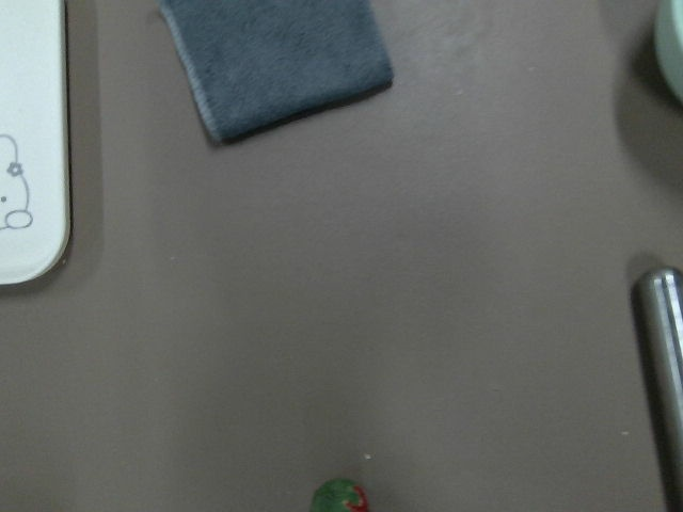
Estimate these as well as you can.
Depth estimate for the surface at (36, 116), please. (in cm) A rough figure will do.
Approx. 32 centimetres
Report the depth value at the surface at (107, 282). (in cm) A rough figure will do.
Approx. 31 centimetres
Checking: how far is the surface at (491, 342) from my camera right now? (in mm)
Approx. 294 millimetres
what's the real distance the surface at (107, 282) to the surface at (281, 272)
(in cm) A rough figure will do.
Approx. 11 centimetres
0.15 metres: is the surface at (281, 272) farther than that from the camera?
Yes
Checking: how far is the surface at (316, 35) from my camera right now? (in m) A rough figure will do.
Approx. 0.31 metres
